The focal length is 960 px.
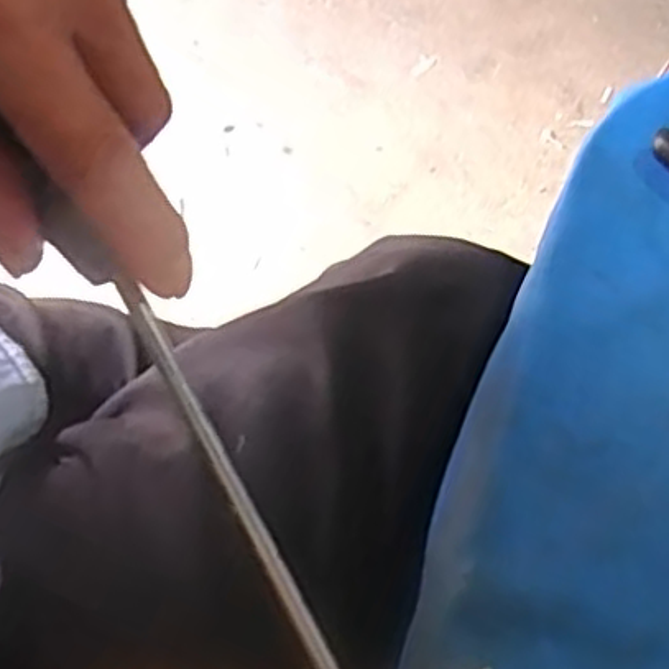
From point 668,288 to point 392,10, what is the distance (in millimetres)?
1022

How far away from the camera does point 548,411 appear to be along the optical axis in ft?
1.059

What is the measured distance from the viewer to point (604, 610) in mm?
294

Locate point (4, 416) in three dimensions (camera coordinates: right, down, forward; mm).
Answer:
(-127, 29, 404)

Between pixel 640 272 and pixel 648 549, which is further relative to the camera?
pixel 640 272

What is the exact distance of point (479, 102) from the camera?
117.4 cm

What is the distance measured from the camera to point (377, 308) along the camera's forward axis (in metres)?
0.366

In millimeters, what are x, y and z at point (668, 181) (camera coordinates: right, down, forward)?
(131, -59, 359)

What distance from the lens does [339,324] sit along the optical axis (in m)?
0.368

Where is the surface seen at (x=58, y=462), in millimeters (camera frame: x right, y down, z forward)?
(-108, 48, 412)

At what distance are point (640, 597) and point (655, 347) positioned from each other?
83 millimetres

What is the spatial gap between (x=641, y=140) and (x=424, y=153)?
32.47 inches

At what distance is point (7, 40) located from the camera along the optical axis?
0.721ft

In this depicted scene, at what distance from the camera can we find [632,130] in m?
0.370

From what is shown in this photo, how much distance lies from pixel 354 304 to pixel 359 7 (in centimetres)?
102.0

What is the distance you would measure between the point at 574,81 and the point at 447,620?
1039mm

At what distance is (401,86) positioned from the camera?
118.8 cm

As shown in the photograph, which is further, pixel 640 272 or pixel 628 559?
pixel 640 272

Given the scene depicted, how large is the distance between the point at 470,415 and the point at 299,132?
35.86 inches

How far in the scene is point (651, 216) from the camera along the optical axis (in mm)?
355
